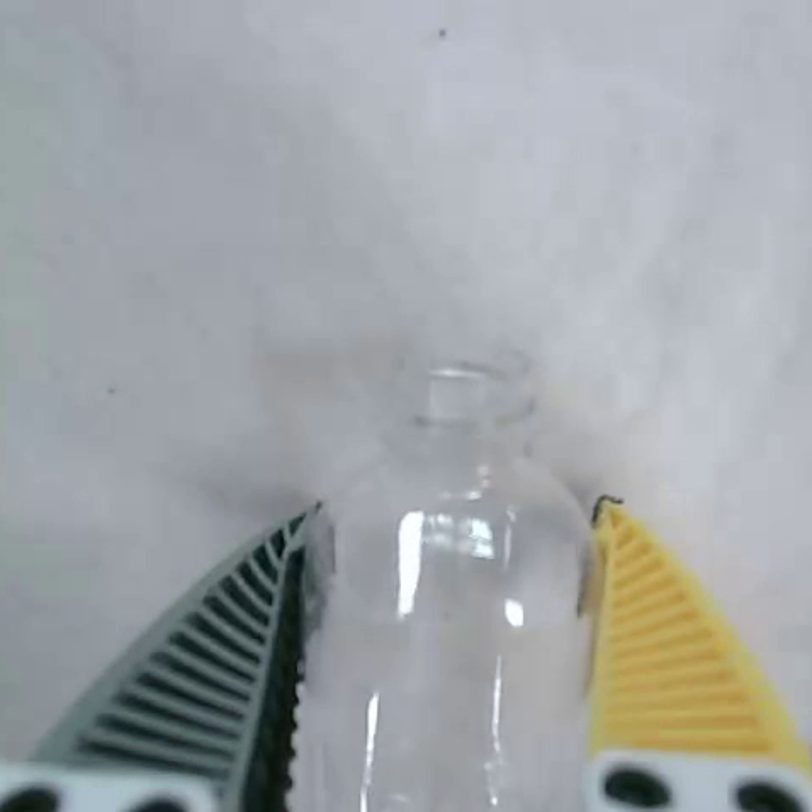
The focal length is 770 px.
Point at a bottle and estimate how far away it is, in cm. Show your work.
Location: (451, 568)
Edge pixels: (305, 580), (587, 591)
Apparent span = sqrt((587 - 305)^2 + (591 - 580)^2) = 282 px
True span ≈ 4.1 cm
Depth = focal length * true span / apparent span = 770 * 4.1 / 282 = 11.2 cm
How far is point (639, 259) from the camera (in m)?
0.112
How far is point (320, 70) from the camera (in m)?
0.102
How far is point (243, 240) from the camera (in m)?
0.111
